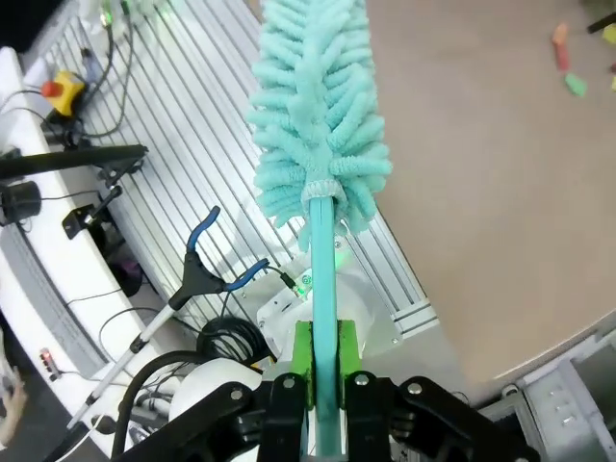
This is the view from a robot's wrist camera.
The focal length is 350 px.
(1) Distance between the spot at (277, 195) and the spot at (357, 376) please
A. 0.119 metres
B. 0.079 metres
C. 0.274 metres
D. 0.181 metres
Solution: B.
(2) The spot at (284, 176) and the spot at (13, 264): distance?
A. 1.919 metres
B. 0.903 metres
Solution: B.
(3) Please verify whether the lens is less than 0.08 metres from the spot at (277, 195).
A. No
B. Yes
Solution: A.
